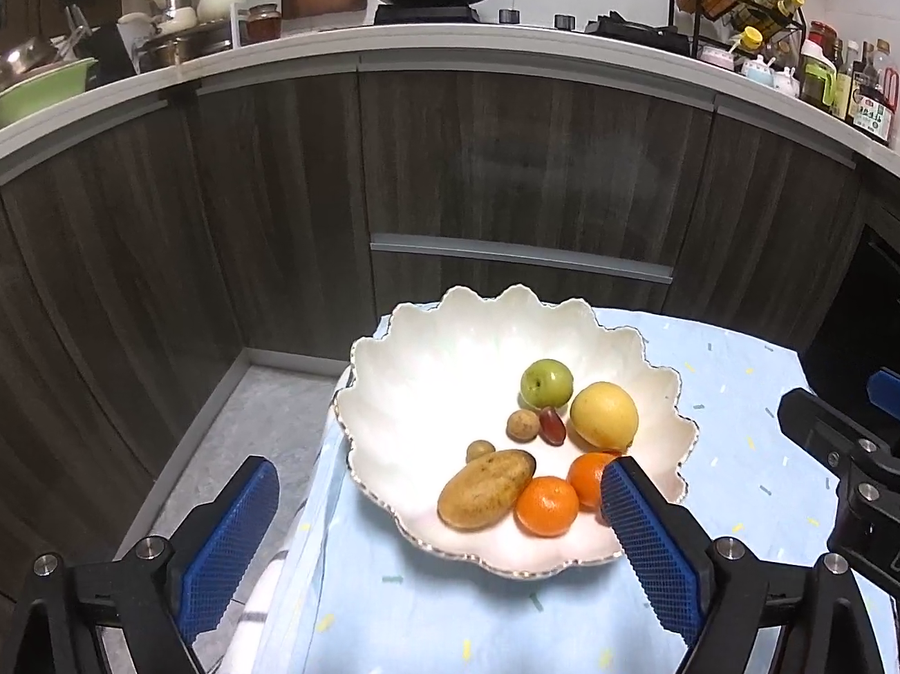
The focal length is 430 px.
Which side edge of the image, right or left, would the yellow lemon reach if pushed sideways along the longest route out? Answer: left
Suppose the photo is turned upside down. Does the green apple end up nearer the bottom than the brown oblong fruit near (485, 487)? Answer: yes
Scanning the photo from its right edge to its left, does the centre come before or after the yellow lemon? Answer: after
